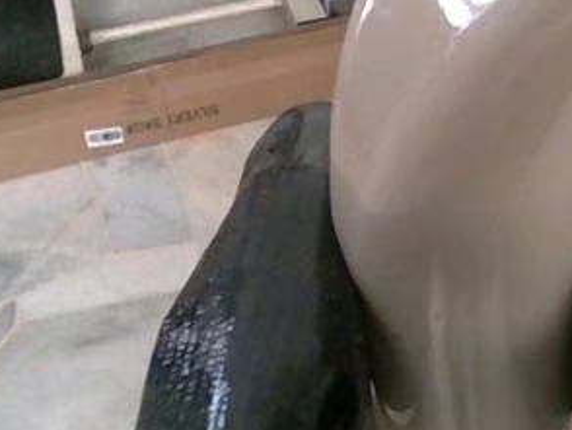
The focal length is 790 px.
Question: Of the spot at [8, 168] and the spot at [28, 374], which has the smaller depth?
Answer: The spot at [28, 374] is closer.

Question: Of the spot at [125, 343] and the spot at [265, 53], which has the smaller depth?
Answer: The spot at [125, 343] is closer.

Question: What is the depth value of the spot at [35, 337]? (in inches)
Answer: It's about 35.1 inches away.

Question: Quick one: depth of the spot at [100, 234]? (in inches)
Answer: Maybe 38.1 inches.

